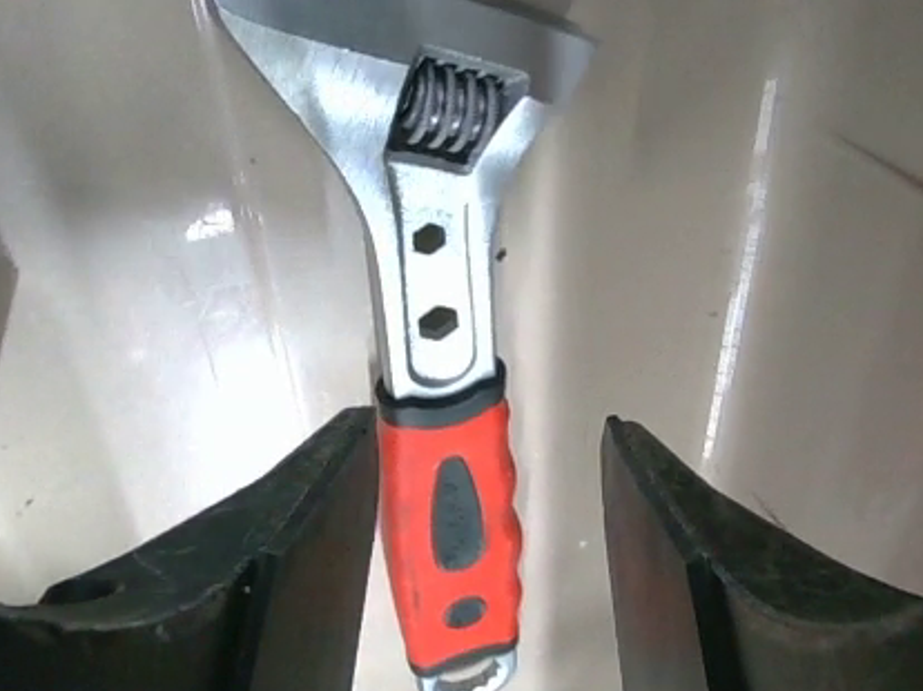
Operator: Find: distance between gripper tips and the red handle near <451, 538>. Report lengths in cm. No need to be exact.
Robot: Approximately 7 centimeters
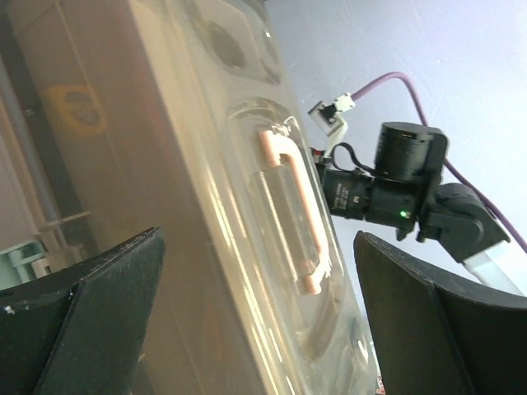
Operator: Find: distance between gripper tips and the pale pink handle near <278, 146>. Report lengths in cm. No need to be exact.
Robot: Approximately 11 centimeters
